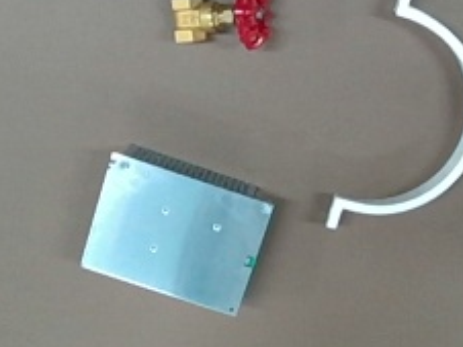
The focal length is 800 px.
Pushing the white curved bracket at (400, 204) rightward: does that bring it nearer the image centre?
no
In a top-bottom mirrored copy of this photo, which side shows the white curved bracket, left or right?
right
